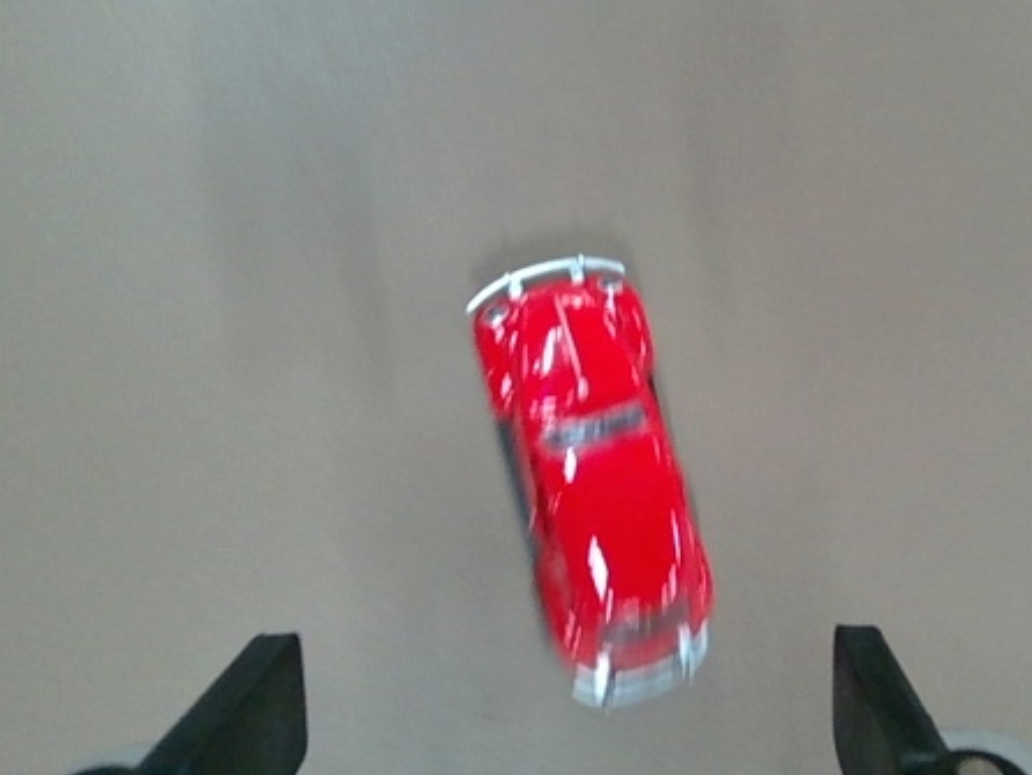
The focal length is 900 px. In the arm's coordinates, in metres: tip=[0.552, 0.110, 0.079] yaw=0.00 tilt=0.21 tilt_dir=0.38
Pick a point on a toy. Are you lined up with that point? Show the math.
Toy: at (588, 480)
Going straight down, the gripper lands at: (537, 542)
Offset right in the image ~ 0.012 m
Offset up in the image ~ 0.018 m
Image right, in the arm's axes = (cos(yaw), sin(yaw)) = (cos(0.00), sin(0.00)) = (1.000, 0.000)
Image up, in the arm's axes = (-sin(yaw), cos(yaw)) = (0.000, 1.000)
Move = offset right * image right + offset up * image up = 0.012 * (1.000, 0.000) + 0.018 * (0.000, 1.000) = (0.012, 0.018) m
Target = tip + move = (0.552, 0.110) + (0.012, 0.018) = (0.564, 0.128) m
Distance to move = sqrt(0.012**2 + 0.018**2) = 0.022 m
Lined up (within 0.02 m)? 0.022 >= 0.02, so no
